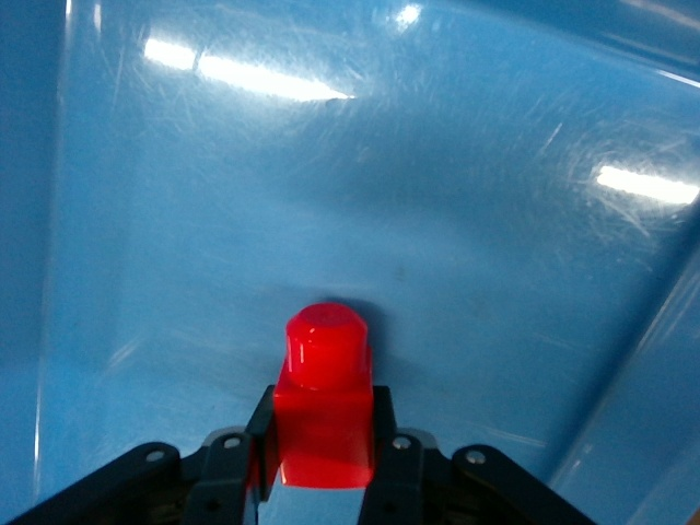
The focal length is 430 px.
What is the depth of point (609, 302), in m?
0.147
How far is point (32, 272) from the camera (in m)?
0.156
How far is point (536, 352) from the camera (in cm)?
15.6
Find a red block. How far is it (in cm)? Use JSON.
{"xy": [324, 401], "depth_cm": 13.2}
